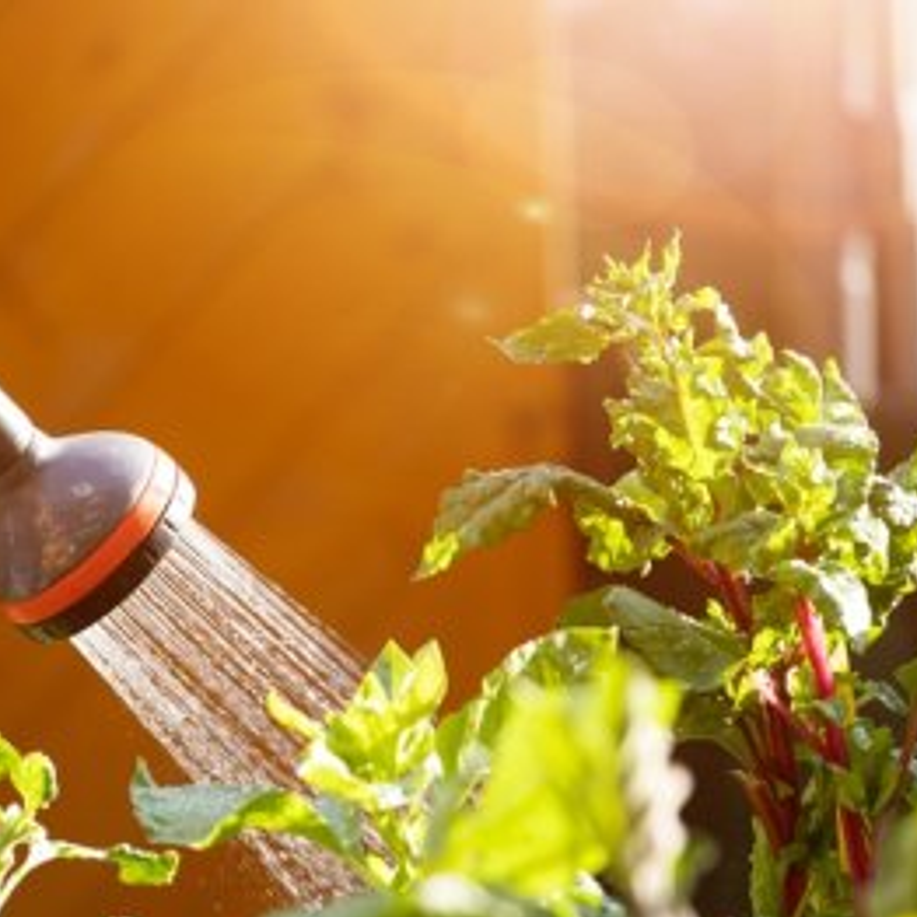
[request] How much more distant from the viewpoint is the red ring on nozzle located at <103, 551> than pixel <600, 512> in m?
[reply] The range offset of the red ring on nozzle located at <103, 551> beyond pixel <600, 512> is 0.30 m.
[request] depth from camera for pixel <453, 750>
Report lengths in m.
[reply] The distance from the camera to pixel <453, 750> comes out to 1.52 m.
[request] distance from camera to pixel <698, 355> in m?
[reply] Pixel <698, 355> sits 1.65 m from the camera.
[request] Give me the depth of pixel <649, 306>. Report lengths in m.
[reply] Along the camera's viewing axis, pixel <649, 306> is 1.66 m out.
